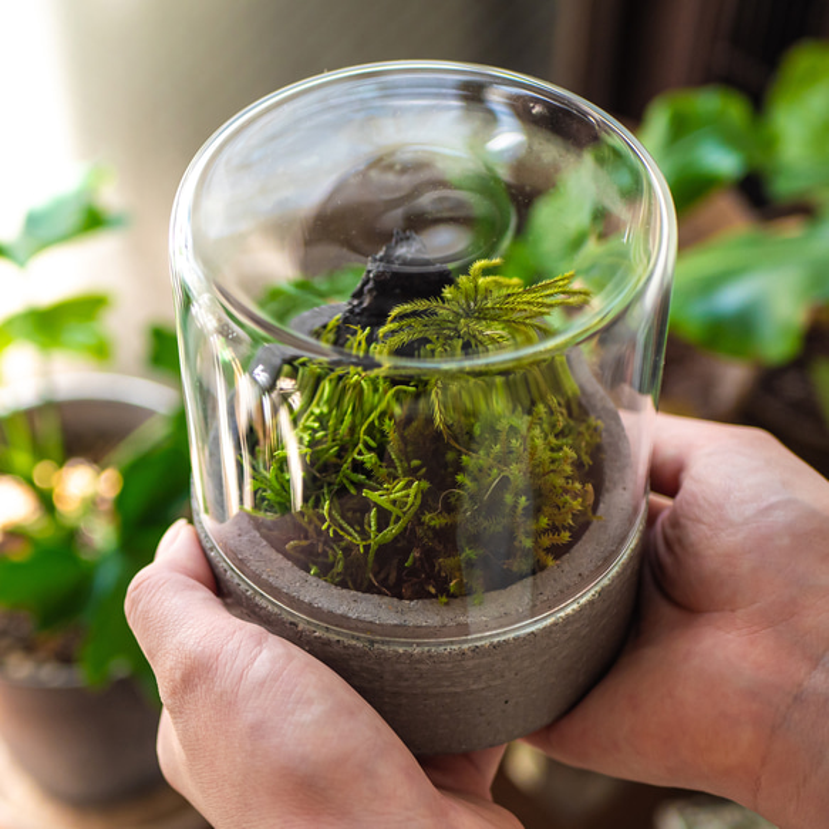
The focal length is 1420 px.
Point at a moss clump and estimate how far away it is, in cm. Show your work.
Pixel: (434, 447)
Endpoints: (286, 549), (587, 299)
Apparent size = √((587 - 286)² + (549 - 299)²) = 391 px
Real size ≈ 8.0 cm
Depth = focal length · real size / apparent size = 1420 · 8.0 / 391 = 29.1 cm
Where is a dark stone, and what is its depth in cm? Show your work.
Pixel: (393, 283)
Endpoints: (336, 343), (425, 255)
Apparent size = √((425 - 336)² + (343 - 255)²) = 125 px
Real size ≈ 2.7 cm
Depth = focal length · real size / apparent size = 1420 · 2.7 / 125 = 30.7 cm
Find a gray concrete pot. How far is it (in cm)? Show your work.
Pixel: (460, 640)
Endpoints: (242, 614), (630, 606)
Apparent size = √((630 - 242)² + (614 - 606)²) = 388 px
Real size ≈ 8.2 cm
Depth = focal length · real size / apparent size = 1420 · 8.2 / 388 = 30.0 cm
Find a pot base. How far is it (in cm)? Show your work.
Pixel: (465, 666)
Endpoints: (231, 606), (610, 661)
Apparent size = √((610 - 231)² + (661 - 606)²) = 383 px
Real size ≈ 8.2 cm
Depth = focal length · real size / apparent size = 1420 · 8.2 / 383 = 30.4 cm
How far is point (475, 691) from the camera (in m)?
0.298
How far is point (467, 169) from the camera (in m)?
0.327
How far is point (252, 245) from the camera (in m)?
0.324
